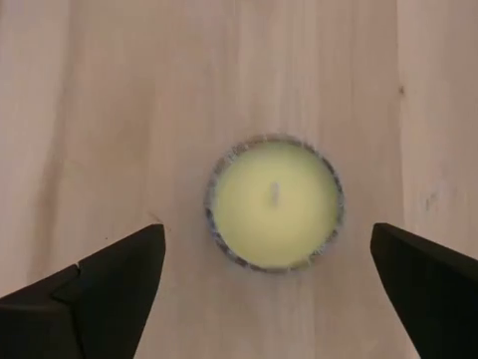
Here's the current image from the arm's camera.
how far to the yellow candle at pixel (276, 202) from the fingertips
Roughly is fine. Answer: around 4cm
